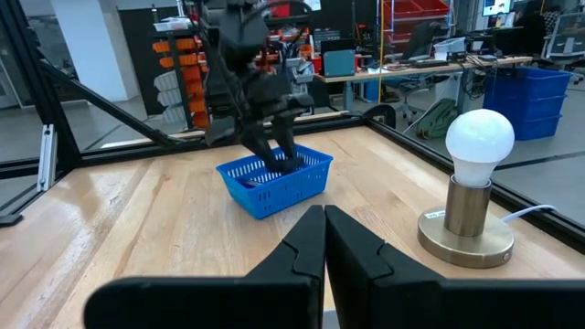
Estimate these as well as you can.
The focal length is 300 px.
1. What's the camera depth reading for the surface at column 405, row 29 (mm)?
3637
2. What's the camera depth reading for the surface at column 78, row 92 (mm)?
626
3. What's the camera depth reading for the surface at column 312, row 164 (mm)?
491
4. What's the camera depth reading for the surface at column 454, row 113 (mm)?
2704
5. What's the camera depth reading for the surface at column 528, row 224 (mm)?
355
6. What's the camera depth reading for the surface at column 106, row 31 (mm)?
4111
